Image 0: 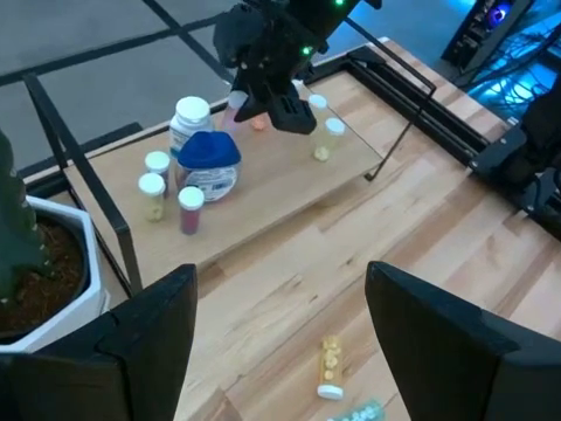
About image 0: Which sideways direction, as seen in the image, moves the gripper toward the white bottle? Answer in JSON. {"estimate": "left"}
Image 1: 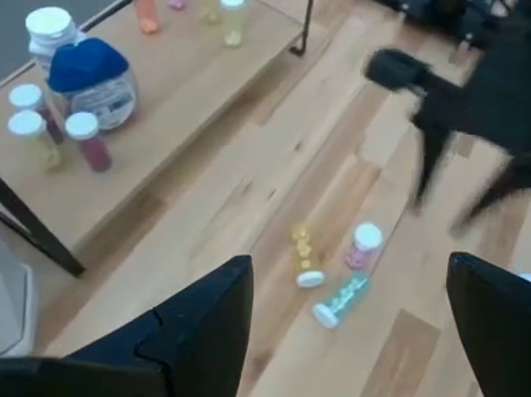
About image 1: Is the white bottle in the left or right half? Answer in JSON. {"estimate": "left"}
